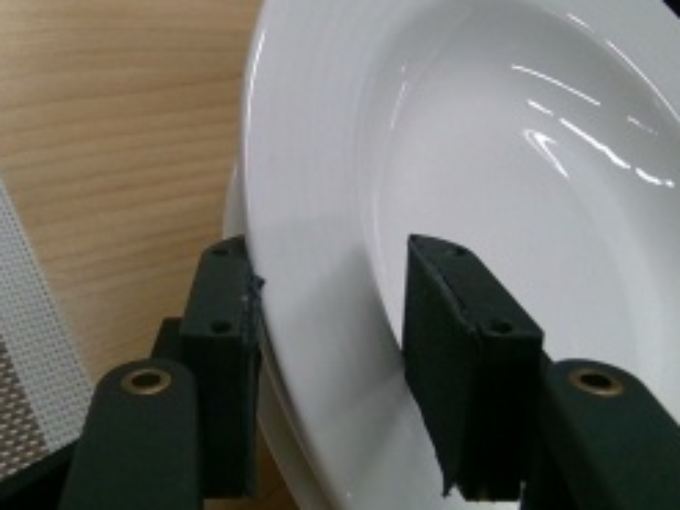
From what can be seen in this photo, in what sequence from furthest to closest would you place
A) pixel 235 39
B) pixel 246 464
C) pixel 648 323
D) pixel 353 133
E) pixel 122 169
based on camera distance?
1. pixel 235 39
2. pixel 648 323
3. pixel 122 169
4. pixel 353 133
5. pixel 246 464

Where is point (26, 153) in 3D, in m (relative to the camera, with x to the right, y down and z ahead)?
(-0.088, -0.029, 0.159)

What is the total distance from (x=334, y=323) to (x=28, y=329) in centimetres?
8.2

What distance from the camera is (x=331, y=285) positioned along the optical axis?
0.315 feet

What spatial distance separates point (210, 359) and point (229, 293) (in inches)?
0.46

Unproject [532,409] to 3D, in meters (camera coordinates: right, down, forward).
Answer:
(0.023, 0.018, 0.074)

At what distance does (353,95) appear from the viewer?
11.9cm

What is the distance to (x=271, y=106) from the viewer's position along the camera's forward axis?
0.324ft

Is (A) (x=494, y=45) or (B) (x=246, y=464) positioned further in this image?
(A) (x=494, y=45)

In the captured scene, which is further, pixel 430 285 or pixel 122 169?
pixel 122 169

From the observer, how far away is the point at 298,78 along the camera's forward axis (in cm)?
10.6

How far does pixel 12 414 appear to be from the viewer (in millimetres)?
121

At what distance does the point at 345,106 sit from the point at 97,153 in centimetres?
9.4

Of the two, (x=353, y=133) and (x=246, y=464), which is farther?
(x=353, y=133)

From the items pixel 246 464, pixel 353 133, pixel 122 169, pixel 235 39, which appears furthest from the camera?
pixel 235 39

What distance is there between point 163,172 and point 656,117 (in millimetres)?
159

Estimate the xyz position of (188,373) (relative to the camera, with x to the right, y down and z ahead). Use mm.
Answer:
(-18, 14, 69)

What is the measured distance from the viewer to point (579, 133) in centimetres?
20.1

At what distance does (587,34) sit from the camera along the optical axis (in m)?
0.192

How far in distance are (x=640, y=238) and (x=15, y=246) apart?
18.9 cm

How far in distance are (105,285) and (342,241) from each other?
8.0 cm

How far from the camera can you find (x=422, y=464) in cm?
9.4

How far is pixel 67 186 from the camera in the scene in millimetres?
161
